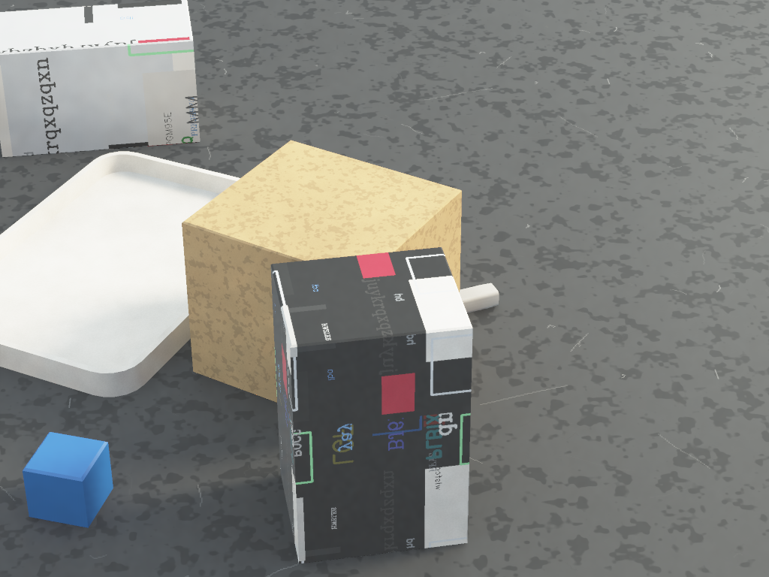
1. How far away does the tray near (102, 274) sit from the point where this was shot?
about 101.6 cm
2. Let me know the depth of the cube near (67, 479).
about 82.8 cm
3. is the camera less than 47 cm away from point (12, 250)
no
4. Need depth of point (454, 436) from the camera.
about 79.6 cm
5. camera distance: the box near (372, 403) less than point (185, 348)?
yes
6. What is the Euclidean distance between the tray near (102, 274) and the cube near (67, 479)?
about 21.1 cm
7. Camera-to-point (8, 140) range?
about 112.6 cm
